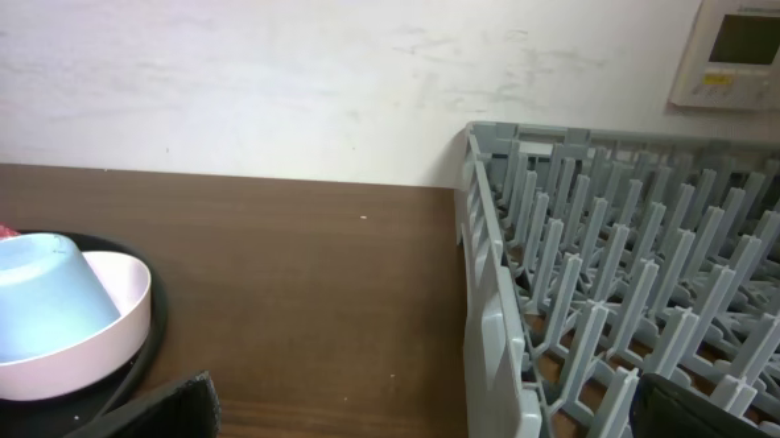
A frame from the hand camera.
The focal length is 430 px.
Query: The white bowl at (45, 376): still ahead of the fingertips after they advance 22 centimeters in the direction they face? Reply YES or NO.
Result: NO.
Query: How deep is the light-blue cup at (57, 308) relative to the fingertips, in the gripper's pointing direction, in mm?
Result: Only counting the approach direction, the light-blue cup at (57, 308) is forward of the fingertip plane by 149 millimeters.
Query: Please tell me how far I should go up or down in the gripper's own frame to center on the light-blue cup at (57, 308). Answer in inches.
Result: The gripper's vertical error to the light-blue cup at (57, 308), expressed in its own frame, is 3.1 inches down.
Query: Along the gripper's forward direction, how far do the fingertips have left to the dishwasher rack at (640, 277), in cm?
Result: In the gripper's forward direction, the gap from the tips to the dishwasher rack at (640, 277) measures 18.9 centimeters.
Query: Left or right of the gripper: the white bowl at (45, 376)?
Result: In the photo, the white bowl at (45, 376) is found to the left of the gripper.
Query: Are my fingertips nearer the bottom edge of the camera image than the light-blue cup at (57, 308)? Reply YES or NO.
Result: YES.
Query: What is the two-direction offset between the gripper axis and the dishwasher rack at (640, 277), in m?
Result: To line the gripper up with the dishwasher rack at (640, 277) in its own frame, it should move 0.154 meters right and 0.080 meters down.
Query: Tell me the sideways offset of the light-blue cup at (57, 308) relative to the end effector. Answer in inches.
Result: The side-to-side move that centers the gripper on the light-blue cup at (57, 308) is 8.9 inches left.
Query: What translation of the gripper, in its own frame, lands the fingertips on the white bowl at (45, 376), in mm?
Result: The hand-frame displacement from the fingertips to the white bowl at (45, 376) is 229 millimeters left, 115 millimeters down and 127 millimeters forward.
